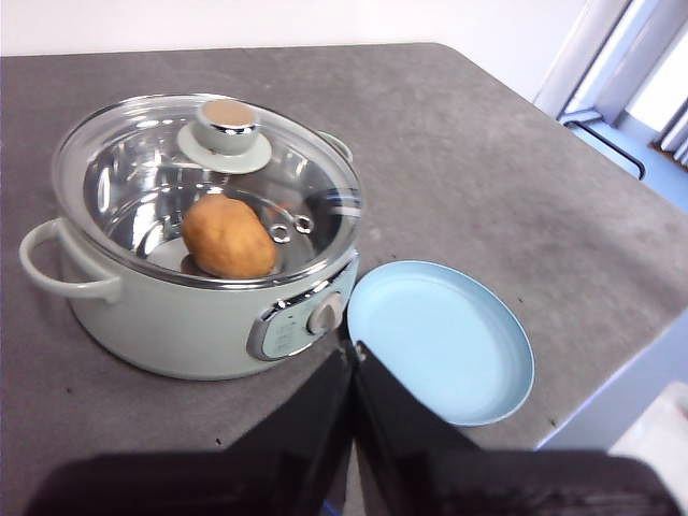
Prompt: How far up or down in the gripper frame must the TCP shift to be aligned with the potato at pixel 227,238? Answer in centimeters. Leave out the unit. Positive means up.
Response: -5.1

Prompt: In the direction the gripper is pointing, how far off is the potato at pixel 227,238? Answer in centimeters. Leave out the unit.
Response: 26.2

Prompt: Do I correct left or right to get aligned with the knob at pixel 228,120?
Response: left

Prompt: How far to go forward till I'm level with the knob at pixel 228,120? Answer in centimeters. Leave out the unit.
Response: 25.1

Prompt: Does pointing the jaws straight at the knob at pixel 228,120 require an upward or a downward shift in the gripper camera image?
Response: up

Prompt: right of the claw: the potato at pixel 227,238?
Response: Nope.

